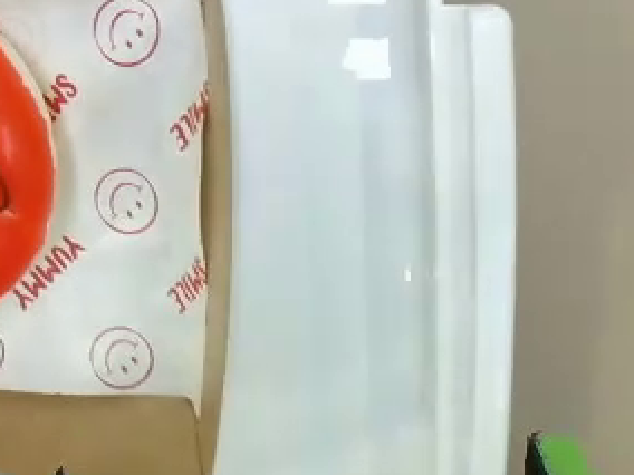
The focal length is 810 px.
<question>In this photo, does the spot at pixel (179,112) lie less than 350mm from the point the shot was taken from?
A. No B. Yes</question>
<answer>B. Yes</answer>
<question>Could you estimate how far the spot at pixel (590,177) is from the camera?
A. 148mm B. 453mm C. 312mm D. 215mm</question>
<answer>D. 215mm</answer>
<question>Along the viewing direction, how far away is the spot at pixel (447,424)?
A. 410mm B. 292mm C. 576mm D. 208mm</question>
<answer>D. 208mm</answer>
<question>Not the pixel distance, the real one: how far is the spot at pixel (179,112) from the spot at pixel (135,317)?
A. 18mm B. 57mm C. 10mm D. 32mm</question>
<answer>B. 57mm</answer>
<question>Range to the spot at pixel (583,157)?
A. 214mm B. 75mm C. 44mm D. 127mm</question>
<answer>A. 214mm</answer>
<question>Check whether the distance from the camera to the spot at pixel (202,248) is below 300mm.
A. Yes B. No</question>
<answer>A. Yes</answer>
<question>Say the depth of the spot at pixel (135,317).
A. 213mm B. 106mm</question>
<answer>A. 213mm</answer>
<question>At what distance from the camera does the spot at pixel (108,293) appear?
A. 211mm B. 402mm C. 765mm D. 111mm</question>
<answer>A. 211mm</answer>
